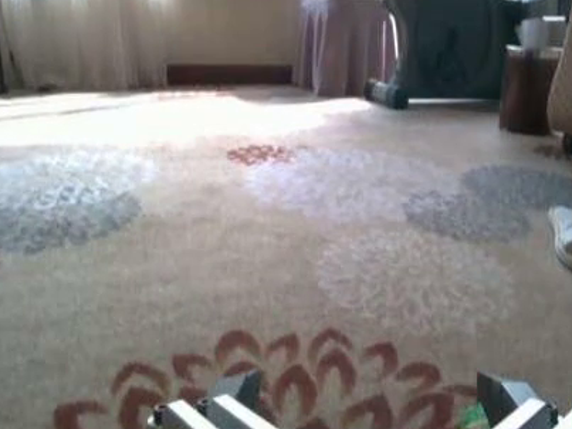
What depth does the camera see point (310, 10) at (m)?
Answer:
2.73
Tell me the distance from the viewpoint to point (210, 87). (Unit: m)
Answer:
2.88
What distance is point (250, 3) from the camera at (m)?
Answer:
2.96
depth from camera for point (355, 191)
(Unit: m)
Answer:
1.12
